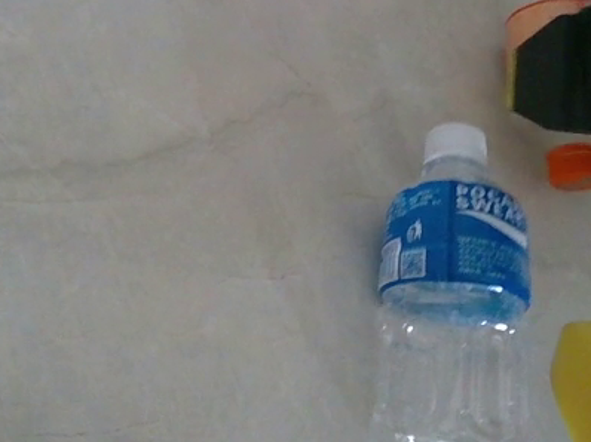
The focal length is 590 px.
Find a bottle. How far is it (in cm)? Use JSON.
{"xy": [450, 411], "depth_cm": 26.8}
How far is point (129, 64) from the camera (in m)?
0.285
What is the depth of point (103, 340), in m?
0.228
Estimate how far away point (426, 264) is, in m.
0.240
